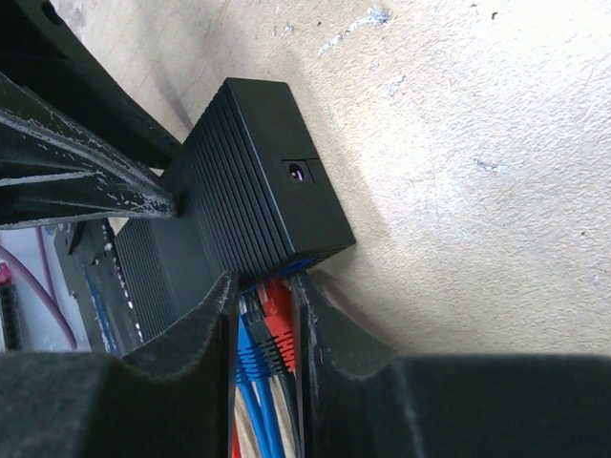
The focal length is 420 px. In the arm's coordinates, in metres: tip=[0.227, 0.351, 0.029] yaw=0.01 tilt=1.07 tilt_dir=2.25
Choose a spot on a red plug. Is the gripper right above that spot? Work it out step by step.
Red plug: pixel (273, 291)
Spot straight below the gripper: (277, 305)
Offset right in the image ≈ -0.002 m
Offset up in the image ≈ 0.005 m
Image right, in the arm's axes = (cos(yaw), sin(yaw)) = (cos(0.01), sin(0.01)) = (1.000, 0.010)
Image up, in the arm's axes = (-sin(yaw), cos(yaw)) = (-0.010, 1.000)
Move = offset right × image right + offset up × image up = -0.002 × (1.000, 0.010) + 0.005 × (-0.010, 1.000) = (-0.002, 0.005) m
Goal = tip + move = (0.227, 0.351) + (-0.002, 0.005) = (0.225, 0.356) m
Length of the move = √((-0.002)² + 0.005²) = 0.005 m
Lined up (within 0.02 m)? 0.005 < 0.02, so yes
